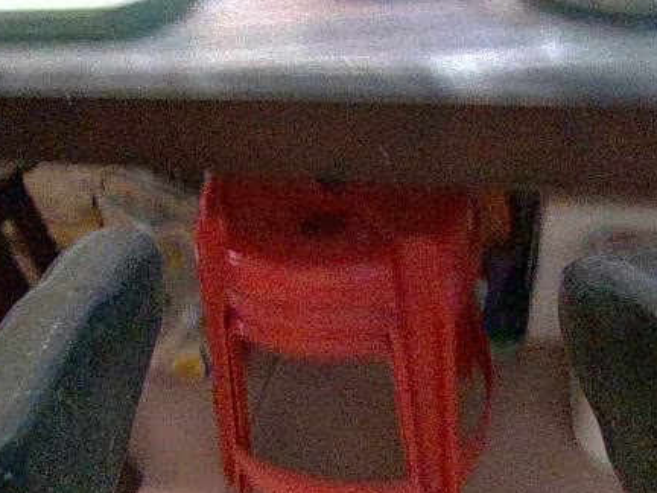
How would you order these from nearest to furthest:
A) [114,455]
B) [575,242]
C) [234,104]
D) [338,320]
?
[114,455], [234,104], [338,320], [575,242]

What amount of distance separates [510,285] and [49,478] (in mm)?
992

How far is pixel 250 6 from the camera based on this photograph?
0.370m

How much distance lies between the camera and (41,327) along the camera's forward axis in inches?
2.71

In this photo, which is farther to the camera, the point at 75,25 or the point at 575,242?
the point at 575,242

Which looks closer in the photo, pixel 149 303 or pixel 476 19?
pixel 149 303

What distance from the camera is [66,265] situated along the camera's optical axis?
8.2 centimetres

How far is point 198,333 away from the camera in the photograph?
39.80 inches

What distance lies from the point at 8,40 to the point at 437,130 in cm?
26.2

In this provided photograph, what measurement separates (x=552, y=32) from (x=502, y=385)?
78.2 cm

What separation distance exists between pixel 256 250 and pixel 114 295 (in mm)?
526

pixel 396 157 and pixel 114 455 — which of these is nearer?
pixel 114 455

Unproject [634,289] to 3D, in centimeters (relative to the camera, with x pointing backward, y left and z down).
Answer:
(-8.5, -4.2, 0.6)

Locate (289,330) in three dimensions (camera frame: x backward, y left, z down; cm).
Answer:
(-61.0, 3.8, 8.3)

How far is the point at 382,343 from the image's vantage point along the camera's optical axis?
610 millimetres

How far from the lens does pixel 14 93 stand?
0.359m

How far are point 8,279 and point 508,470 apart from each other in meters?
0.698

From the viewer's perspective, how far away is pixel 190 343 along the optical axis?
1.034m

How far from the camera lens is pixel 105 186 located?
0.934 m

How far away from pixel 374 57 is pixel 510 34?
0.069 meters

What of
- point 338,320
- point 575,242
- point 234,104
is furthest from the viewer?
point 575,242

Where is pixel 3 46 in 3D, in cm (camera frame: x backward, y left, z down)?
(-36.4, 19.4, -12.0)

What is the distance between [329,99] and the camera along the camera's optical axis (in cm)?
31.0
